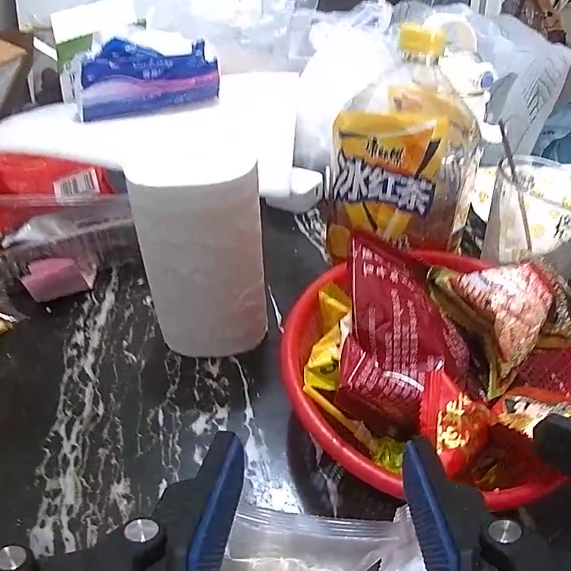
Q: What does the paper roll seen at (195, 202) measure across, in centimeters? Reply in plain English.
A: The real-world width of the paper roll seen at (195, 202) is close to 7.0 cm.
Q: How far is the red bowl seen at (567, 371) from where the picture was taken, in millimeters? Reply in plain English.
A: The distance from the camera to the red bowl seen at (567, 371) is 232 mm.
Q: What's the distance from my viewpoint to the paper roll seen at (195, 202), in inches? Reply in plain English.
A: In camera coordinates, the paper roll seen at (195, 202) has a depth of 8.5 in.
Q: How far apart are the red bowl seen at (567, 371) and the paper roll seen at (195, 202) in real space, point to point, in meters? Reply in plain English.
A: The real-world distance between the red bowl seen at (567, 371) and the paper roll seen at (195, 202) is approximately 0.225 m.
